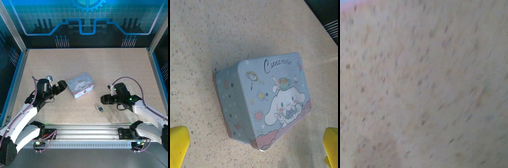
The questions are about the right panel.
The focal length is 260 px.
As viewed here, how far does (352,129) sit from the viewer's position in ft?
0.624

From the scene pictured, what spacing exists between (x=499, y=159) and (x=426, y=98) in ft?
0.193

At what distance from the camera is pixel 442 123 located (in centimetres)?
16.8

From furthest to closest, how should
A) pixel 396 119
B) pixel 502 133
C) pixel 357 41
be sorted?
pixel 357 41 → pixel 396 119 → pixel 502 133

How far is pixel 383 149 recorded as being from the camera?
17.9cm

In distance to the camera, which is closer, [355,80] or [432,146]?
[432,146]

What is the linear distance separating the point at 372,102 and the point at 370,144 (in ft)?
0.100

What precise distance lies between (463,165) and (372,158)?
0.065m

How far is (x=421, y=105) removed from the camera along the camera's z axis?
0.575ft

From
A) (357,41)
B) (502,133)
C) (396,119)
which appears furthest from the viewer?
(357,41)

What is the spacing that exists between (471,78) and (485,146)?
0.043 m

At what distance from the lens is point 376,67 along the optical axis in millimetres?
193

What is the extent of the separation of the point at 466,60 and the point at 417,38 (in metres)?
0.038

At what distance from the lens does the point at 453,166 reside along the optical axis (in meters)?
0.161

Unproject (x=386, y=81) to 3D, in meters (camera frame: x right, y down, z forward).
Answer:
(-0.027, -0.001, 0.187)

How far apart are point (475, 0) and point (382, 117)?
0.100 m

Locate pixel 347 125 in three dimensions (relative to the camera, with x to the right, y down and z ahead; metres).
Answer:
(-0.058, 0.031, 0.192)

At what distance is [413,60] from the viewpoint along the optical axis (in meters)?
0.183

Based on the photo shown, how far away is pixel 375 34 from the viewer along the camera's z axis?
0.198 meters

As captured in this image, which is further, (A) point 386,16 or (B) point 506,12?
(A) point 386,16

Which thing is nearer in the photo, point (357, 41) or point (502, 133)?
point (502, 133)

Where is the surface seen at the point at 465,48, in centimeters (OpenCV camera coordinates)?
(2.6, -2.2, 17.2)

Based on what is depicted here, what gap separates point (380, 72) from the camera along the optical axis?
0.191 meters
